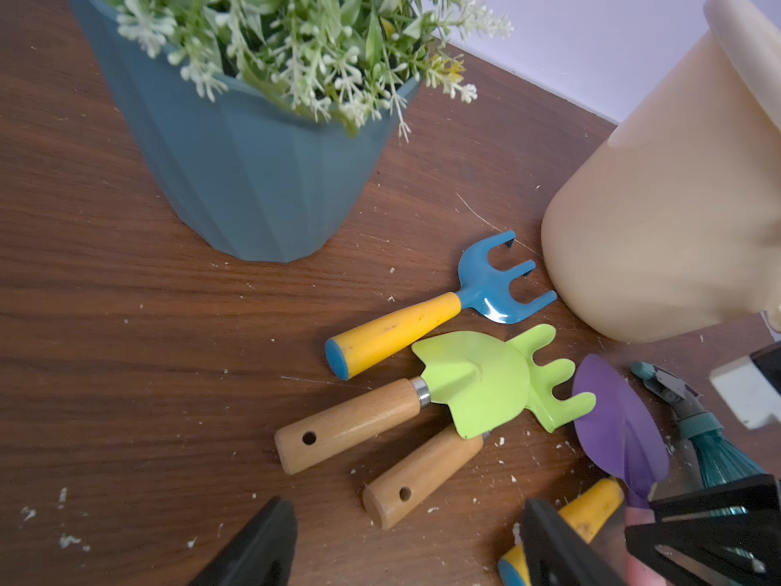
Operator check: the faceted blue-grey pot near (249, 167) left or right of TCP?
Pretty sure it's left.
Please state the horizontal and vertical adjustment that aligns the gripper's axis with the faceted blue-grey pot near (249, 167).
The gripper should go 0.061m to the left and 0.078m up.
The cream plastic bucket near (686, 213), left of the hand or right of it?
I'm going with right.
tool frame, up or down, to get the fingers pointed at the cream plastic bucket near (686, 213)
In gripper coordinates, pointing straight at the cream plastic bucket near (686, 213) requires the gripper to move up.
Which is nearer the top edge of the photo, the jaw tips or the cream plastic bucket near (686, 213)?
The cream plastic bucket near (686, 213) is nearer the top of the photo than the jaw tips.
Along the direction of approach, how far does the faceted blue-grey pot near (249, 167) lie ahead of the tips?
0.078m or so.
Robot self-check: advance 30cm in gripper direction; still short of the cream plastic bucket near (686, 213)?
No.
